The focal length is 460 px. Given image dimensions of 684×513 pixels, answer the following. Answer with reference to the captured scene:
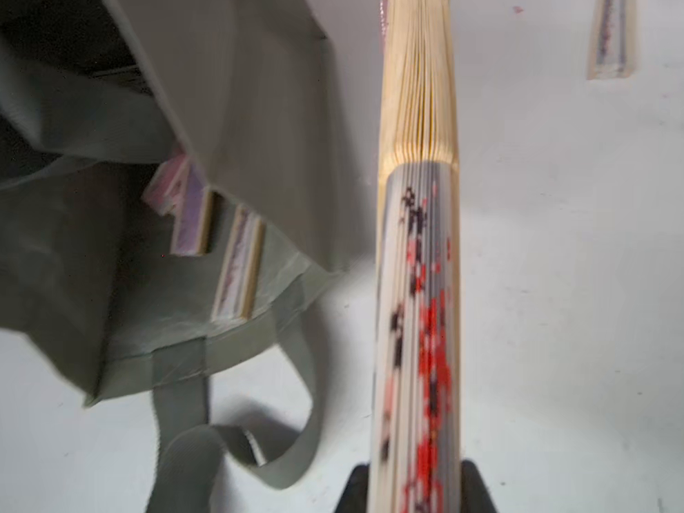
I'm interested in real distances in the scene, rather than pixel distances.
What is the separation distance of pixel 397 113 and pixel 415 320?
4.9cm

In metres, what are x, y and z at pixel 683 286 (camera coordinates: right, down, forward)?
(0.212, 0.017, 0.260)

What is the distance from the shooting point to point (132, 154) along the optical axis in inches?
11.17

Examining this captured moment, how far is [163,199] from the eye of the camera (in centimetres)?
46.9

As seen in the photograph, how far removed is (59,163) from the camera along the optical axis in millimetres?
272

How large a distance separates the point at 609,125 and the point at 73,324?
1.362 ft

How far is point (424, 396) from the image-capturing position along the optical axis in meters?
0.080

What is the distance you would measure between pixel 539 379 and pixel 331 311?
15.8cm

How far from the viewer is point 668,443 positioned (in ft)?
0.778

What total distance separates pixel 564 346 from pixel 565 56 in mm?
233

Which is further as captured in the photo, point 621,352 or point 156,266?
point 156,266

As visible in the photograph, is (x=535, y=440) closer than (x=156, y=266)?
Yes

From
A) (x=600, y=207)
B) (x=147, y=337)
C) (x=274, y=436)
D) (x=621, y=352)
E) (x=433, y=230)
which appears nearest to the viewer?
(x=433, y=230)

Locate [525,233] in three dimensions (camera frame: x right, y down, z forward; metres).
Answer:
(0.134, -0.016, 0.319)

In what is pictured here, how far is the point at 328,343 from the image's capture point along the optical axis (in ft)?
1.166

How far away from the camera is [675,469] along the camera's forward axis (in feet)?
0.759

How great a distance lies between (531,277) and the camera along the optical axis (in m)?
0.305
